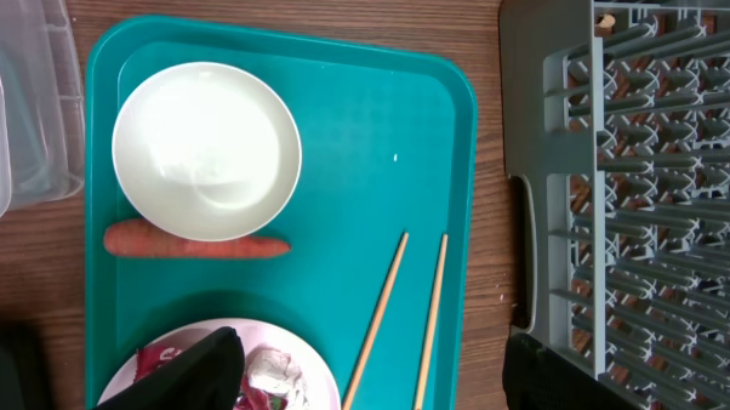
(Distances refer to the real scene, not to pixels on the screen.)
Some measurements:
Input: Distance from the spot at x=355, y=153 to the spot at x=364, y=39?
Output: ~9.7 centimetres
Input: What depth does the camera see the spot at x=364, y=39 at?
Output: ~33.5 centimetres
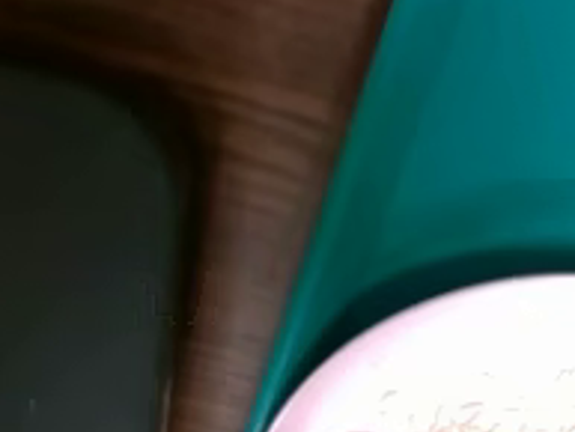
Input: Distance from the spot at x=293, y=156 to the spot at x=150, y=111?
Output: ~3.7 centimetres
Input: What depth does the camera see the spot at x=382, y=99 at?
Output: ~23.9 centimetres
